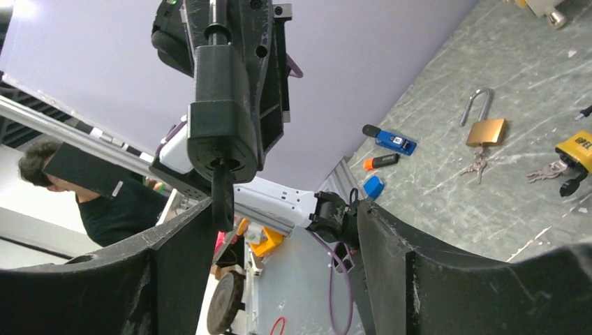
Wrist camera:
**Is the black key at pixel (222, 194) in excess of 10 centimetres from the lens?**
yes

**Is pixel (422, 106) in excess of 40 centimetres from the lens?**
yes

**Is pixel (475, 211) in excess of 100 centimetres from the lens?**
no

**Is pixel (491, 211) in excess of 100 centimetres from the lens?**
no

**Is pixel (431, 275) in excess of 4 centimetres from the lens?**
yes

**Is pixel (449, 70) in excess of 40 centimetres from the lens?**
yes

